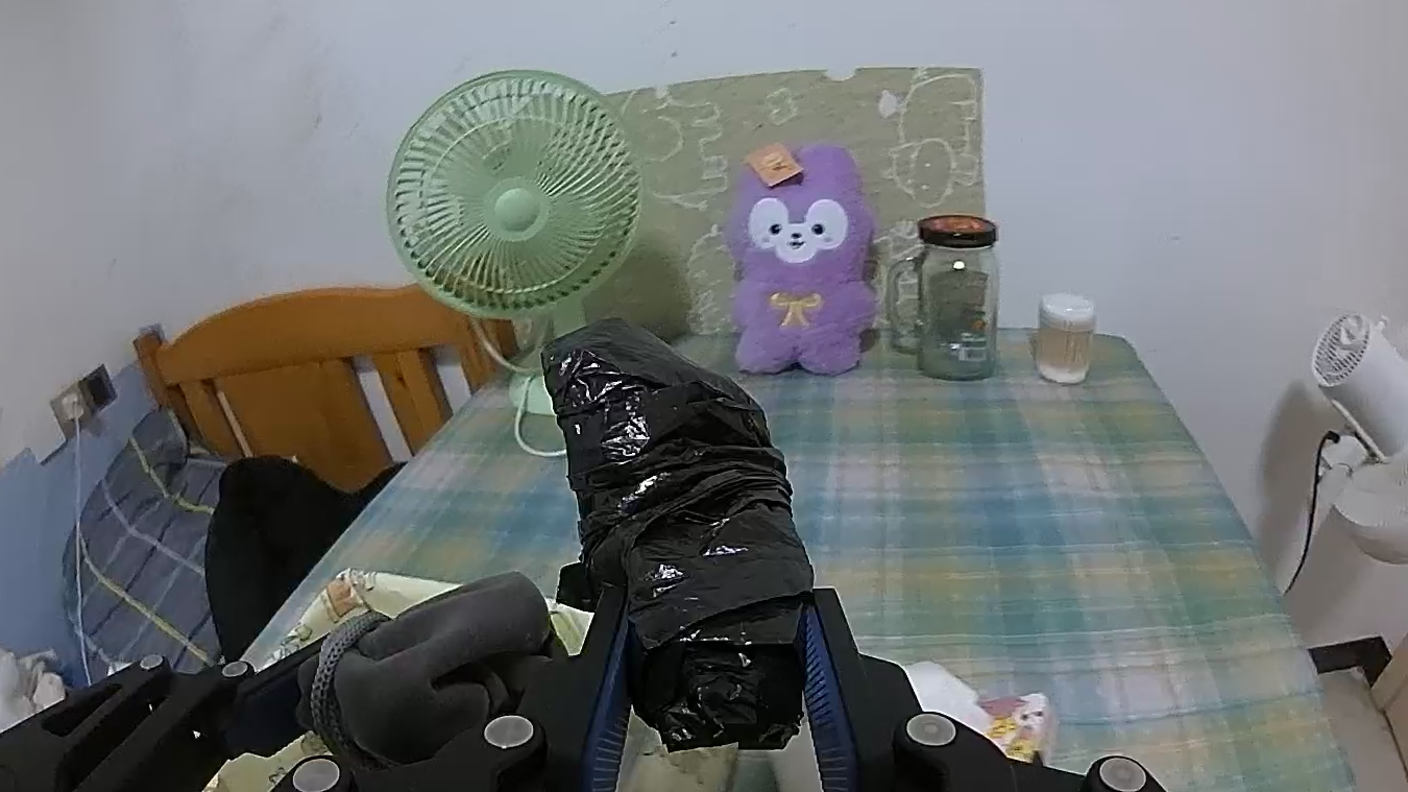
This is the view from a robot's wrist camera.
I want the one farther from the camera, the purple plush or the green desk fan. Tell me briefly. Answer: The more distant is the purple plush.
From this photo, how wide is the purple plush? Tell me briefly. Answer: It measures about 0.120 m.
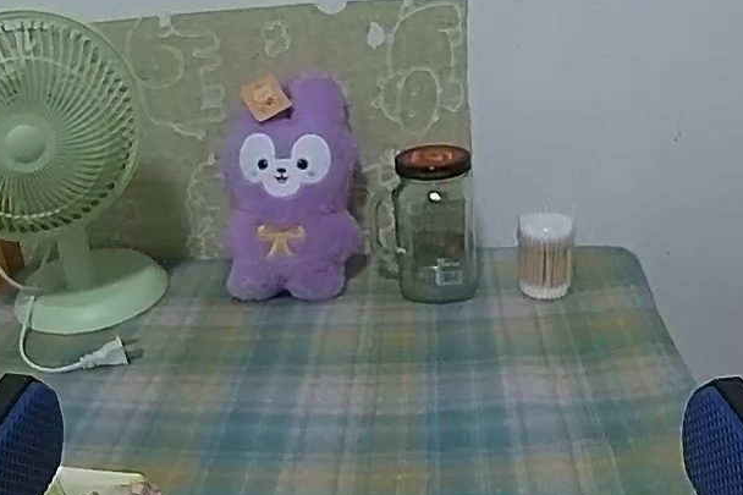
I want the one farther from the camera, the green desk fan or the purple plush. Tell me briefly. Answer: The more distant is the purple plush.
